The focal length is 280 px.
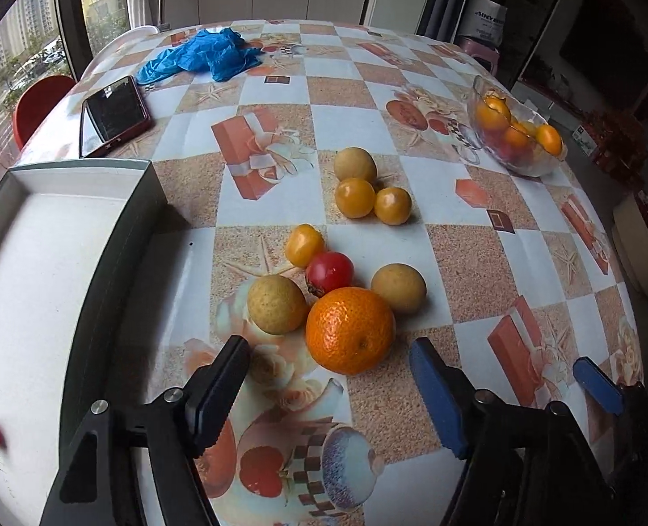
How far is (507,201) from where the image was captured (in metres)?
0.197

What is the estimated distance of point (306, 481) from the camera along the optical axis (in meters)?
0.095

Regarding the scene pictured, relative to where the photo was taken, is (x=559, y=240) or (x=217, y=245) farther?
(x=559, y=240)

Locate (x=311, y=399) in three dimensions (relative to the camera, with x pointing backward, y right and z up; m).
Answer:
(-0.114, -0.006, -0.062)

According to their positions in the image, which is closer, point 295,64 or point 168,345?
point 168,345

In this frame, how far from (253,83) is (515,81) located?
2.386 meters

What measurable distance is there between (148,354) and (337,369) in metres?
0.092

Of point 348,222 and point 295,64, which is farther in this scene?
point 295,64

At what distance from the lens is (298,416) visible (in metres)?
0.110

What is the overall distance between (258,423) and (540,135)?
34.0 cm

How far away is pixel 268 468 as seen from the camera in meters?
0.096

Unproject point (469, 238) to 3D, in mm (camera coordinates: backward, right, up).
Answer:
(-168, 98, 17)

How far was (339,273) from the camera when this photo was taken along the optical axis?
0.402ft

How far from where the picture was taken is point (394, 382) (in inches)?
4.76

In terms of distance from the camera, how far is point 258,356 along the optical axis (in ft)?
0.393

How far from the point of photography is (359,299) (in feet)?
0.343

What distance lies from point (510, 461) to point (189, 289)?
0.488 feet
